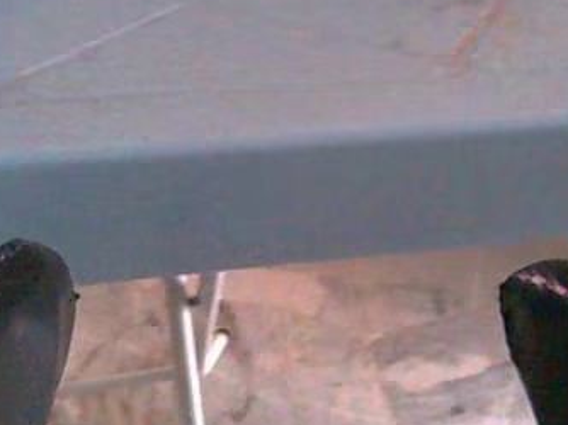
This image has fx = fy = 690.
> Guess how far the point at (267, 330) is from the lens. Use centimeters. Roughly is fine. Use a full sentence.
The distance between the lens and the point at (267, 330) is 122 cm.
> Please report the distance between the lens and the point at (522, 0). Use centimeters. Roughly is fine. Use a full sentence.
The point at (522, 0) is at a depth of 31 cm.
> Of the point at (228, 177) and the point at (254, 402), which lies nearer to the camera? Use a full sentence.
Of the point at (228, 177) and the point at (254, 402), the one in front from the camera's view is the point at (228, 177).
> Please report how much more distance separates the camera from the point at (499, 398) than from the point at (507, 301). Use centimeters. Roughly is fine. Use a full sentence.
Depth-wise, the point at (499, 398) exceeds the point at (507, 301) by 101 cm.
